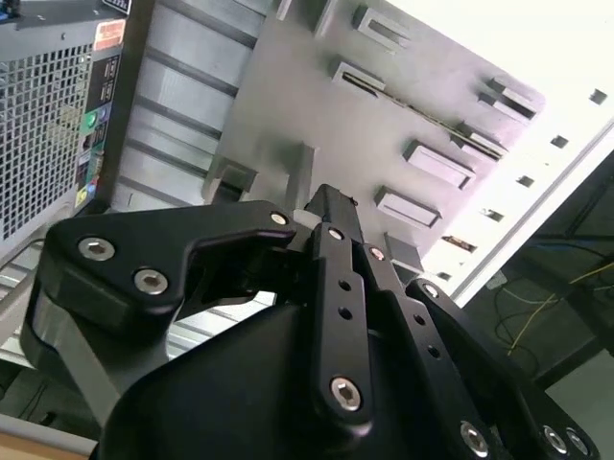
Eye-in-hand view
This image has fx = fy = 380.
Query: In this image, is the spot at x=486, y=434 over 13 cm away from the camera? Reply YES or NO.
Result: NO
Query: The spot at x=506, y=84 or the spot at x=585, y=209, which one's closer?
Result: spot at x=506, y=84
Query: Judging from the image, how far is the spot at x=486, y=434 from the spot at x=506, y=84 (cm)? Round it. Number only.
Result: 28
Query: For the log: distance between the spot at x=494, y=37 and the spot at x=338, y=41 (cm)? Round it. Number only.
Result: 11
Query: depth of the spot at x=494, y=37
(in cm) Round it. Number only.
Result: 27
